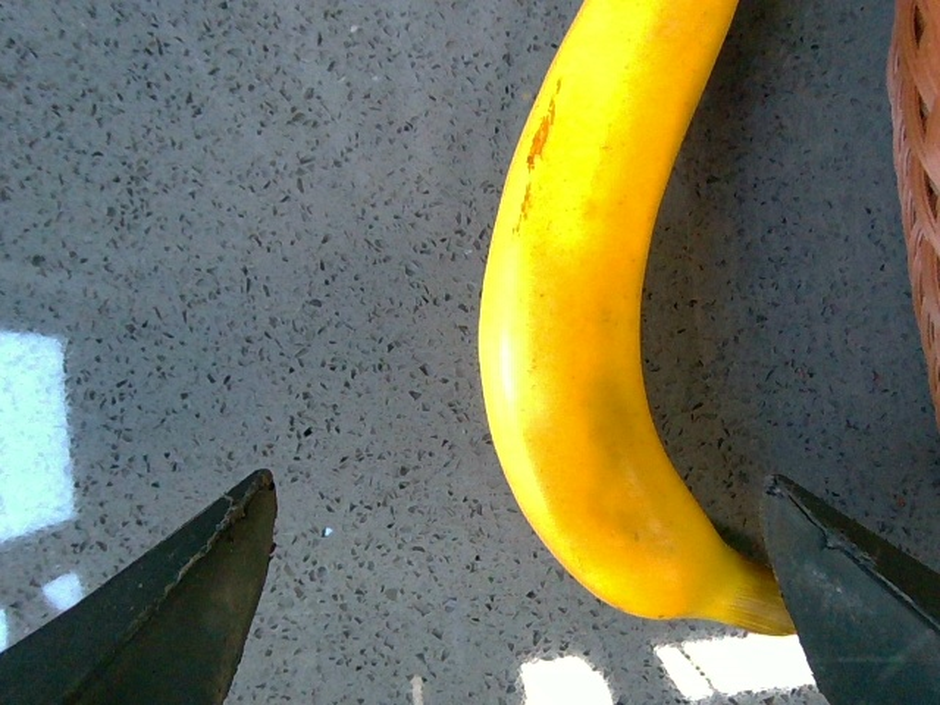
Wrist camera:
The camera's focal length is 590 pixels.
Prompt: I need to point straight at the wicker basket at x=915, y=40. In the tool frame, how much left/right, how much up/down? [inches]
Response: 3.3 inches to the right / 2.6 inches up

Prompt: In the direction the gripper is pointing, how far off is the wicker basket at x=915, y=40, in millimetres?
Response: roughly 63 millimetres

